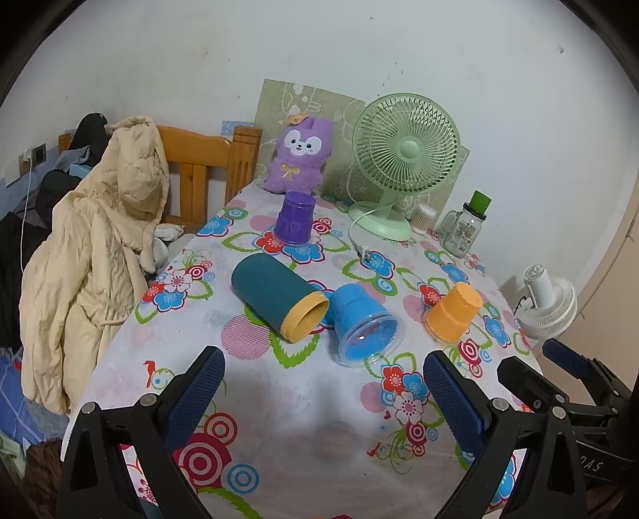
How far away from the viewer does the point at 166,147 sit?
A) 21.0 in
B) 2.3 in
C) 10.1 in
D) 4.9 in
A) 21.0 in
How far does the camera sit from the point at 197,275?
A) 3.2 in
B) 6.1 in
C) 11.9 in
C) 11.9 in
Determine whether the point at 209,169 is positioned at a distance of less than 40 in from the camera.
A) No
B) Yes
B) Yes
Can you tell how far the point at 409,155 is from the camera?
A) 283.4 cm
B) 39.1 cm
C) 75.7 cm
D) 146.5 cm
B) 39.1 cm
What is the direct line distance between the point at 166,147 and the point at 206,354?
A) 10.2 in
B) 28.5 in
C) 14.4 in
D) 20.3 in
B) 28.5 in
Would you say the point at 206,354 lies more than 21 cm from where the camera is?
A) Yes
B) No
B) No
